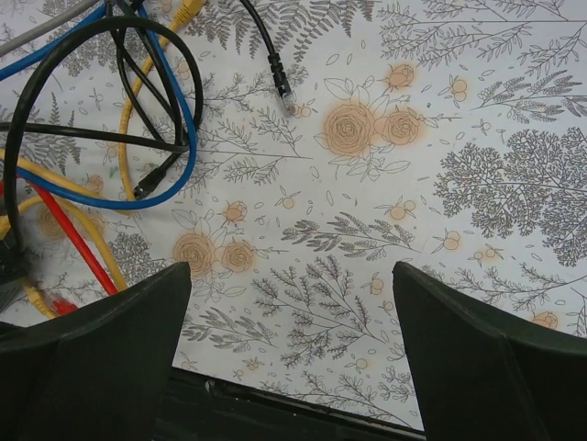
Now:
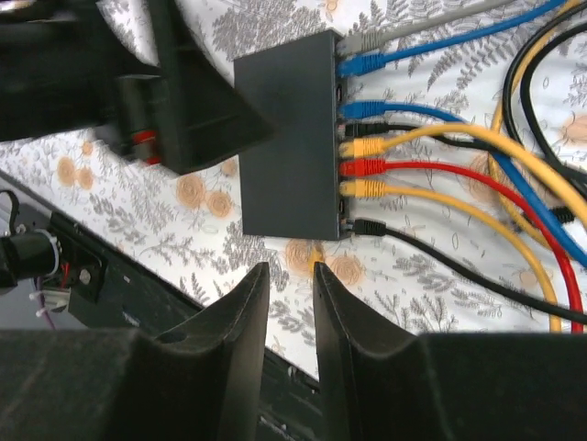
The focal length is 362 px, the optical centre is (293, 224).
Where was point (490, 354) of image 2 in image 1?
on the gripper
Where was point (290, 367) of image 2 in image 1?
[207, 380]
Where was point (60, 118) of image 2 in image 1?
moved
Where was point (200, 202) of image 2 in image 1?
hidden
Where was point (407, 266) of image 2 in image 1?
[295, 235]
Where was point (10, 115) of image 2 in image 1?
out of view
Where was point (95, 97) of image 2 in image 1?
out of view
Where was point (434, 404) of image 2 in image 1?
on the gripper
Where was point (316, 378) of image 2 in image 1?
[237, 383]
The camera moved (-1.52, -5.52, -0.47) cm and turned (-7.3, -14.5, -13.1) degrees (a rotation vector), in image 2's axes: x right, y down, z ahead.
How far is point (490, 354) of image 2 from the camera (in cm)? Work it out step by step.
Match in image 1: it moves with the camera, so can't triangulate
Depth ≈ 3.3 cm
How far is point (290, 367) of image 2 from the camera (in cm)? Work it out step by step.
Match in image 1: (207, 380)
Lens distortion: small
With the camera's turn undone = (207, 380) rotated by (7.3, 14.5, 13.1) degrees = (276, 312)
Shift in y = 312 − 367 = -55 px
Pixels from centre = 312 − 224 = 88 px
Depth = (focal length × move down − pixels from centre × move ahead) ÷ shift = (362 × (-5.52) − 88 × (-0.47)) ÷ (-55) = (-1998.24 − (-41.36)) ÷ (-55) = -1956.88 ÷ (-55) = 35.6 cm
